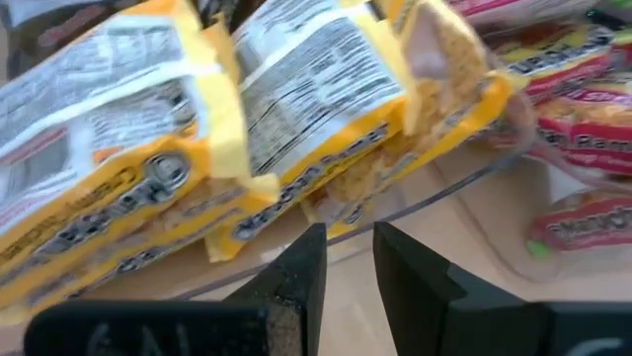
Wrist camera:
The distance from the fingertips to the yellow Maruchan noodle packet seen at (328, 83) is 8 cm.
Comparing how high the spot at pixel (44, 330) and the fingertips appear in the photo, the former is lower.
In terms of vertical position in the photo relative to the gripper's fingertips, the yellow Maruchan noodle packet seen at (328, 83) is further up.
